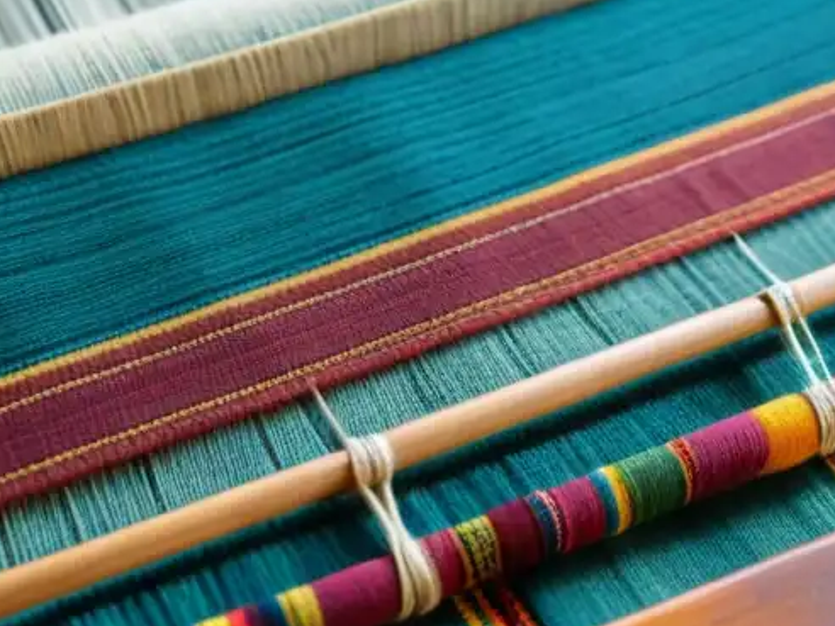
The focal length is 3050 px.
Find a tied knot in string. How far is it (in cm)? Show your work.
Position in the image: (389, 516)
Endpoints: (316, 385), (431, 611)
Span in the image = √((431 − 316)² + (611 − 385)²) = 254 px
Real span ≈ 7.0 cm
Depth = focal length × real span / span in the image = 3050 × 7.0 / 254 = 84.1 cm
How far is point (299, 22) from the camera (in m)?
0.988
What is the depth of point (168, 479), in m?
0.871
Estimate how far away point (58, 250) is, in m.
0.930
